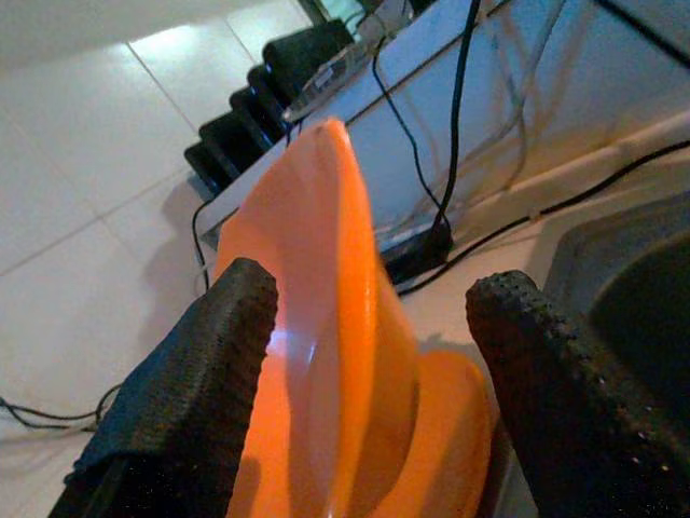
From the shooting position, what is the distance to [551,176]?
0.437m

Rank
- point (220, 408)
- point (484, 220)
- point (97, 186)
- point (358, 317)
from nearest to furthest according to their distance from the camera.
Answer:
point (220, 408), point (358, 317), point (484, 220), point (97, 186)

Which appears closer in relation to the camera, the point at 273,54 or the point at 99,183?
the point at 273,54

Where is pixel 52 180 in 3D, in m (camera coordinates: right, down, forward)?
(-0.500, -0.123, 0.732)

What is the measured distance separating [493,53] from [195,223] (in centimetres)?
61.7

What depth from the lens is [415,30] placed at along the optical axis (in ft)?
1.334

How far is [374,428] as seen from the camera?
0.089 m

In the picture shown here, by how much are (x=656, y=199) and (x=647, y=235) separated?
1.80 inches

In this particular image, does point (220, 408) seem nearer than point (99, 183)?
Yes

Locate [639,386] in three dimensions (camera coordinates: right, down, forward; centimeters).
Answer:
(4.3, 2.0, 6.3)

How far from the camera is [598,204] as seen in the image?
1.303 ft

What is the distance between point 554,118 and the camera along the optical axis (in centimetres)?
40.0

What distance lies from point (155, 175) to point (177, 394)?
862 mm

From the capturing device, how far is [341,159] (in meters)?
0.117

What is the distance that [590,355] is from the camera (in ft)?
0.218

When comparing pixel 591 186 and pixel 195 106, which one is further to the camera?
pixel 195 106

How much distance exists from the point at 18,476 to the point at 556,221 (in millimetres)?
755

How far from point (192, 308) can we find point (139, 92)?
925 millimetres

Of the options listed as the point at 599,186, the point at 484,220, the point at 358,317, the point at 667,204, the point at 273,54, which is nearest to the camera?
the point at 358,317

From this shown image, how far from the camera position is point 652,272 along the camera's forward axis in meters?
0.317

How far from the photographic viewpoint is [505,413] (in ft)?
0.292

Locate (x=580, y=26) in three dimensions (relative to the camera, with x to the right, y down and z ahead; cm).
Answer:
(18.7, -18.0, 34.1)

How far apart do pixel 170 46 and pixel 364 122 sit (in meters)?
0.641
